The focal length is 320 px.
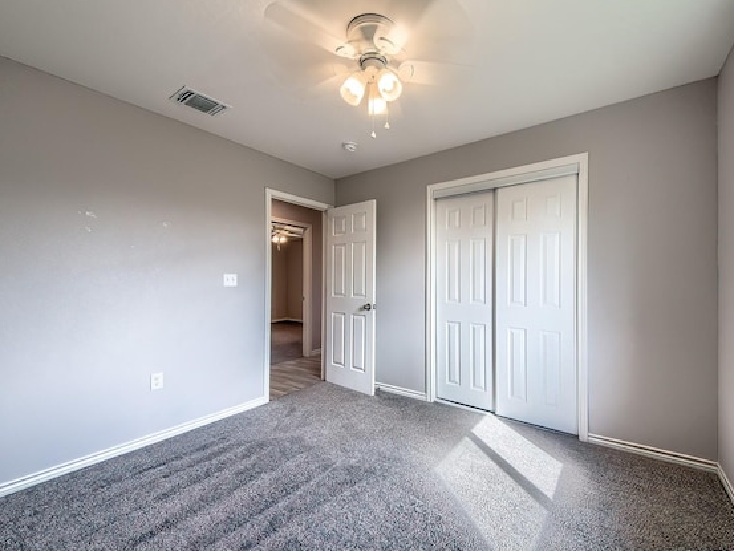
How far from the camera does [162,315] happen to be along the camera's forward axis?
2457 mm

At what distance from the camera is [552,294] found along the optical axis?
8.09 feet

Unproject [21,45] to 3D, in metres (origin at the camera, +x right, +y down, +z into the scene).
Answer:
(-1.85, -1.23, 1.76)

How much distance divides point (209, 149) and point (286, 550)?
2.81 metres

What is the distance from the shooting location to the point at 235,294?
2.93 m

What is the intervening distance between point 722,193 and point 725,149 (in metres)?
0.24

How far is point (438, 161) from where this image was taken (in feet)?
10.1

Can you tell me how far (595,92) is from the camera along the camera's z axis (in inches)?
81.2

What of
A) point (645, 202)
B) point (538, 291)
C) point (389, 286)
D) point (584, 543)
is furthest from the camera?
point (389, 286)

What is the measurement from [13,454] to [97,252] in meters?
1.21

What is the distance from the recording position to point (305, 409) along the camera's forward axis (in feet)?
9.67

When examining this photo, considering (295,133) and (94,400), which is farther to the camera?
(295,133)

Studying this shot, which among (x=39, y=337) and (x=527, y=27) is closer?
(x=527, y=27)

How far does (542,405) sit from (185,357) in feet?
9.44

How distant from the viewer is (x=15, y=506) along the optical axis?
1730 millimetres

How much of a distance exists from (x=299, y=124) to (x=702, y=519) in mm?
3418

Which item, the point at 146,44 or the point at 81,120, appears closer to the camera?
the point at 146,44

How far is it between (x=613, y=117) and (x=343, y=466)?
301 centimetres

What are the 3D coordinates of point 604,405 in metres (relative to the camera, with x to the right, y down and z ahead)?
(1.70, 0.93, 2.23)

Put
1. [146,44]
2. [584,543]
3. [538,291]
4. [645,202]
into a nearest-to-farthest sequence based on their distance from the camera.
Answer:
[584,543] → [146,44] → [645,202] → [538,291]

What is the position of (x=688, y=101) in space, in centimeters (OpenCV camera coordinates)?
(202, -109, 194)

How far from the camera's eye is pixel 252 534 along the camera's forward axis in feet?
4.96

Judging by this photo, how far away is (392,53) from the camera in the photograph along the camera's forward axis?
5.61 ft
